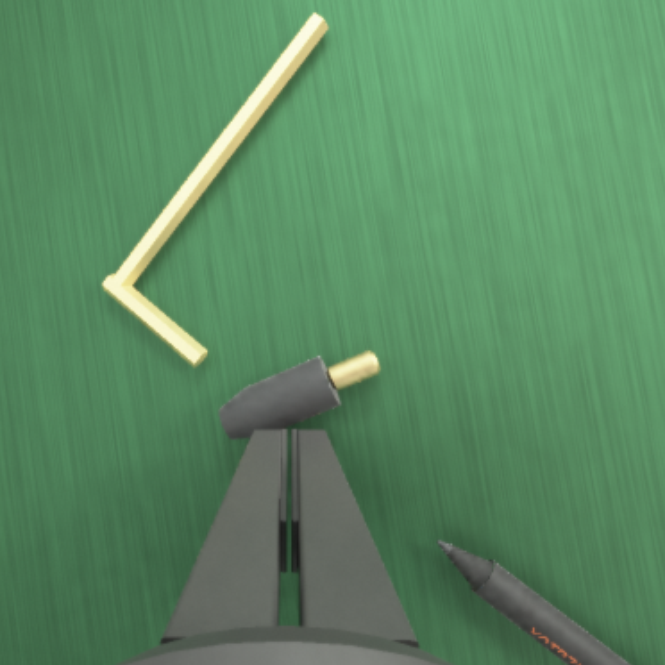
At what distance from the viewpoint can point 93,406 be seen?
0.133 metres

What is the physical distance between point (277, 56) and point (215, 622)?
12.0 cm

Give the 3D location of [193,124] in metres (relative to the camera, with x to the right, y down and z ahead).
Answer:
(-0.034, -0.050, 0.134)

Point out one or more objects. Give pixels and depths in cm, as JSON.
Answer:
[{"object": "plug", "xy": [294, 395], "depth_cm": 11.7}, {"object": "hex key", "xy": [195, 188], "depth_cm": 12.9}, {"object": "pen", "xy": [581, 651], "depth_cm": 11.4}]

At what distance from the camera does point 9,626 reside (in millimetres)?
131

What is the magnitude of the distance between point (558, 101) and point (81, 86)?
0.112m

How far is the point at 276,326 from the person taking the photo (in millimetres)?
130

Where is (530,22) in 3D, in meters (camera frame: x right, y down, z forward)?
(0.042, -0.067, 0.129)

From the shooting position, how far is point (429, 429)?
12.6 cm

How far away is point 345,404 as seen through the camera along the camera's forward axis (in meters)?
0.128

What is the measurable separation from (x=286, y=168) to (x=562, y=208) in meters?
0.061

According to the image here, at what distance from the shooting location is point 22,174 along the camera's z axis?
13.7cm

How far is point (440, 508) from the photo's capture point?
0.411 feet

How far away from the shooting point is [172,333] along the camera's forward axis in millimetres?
127
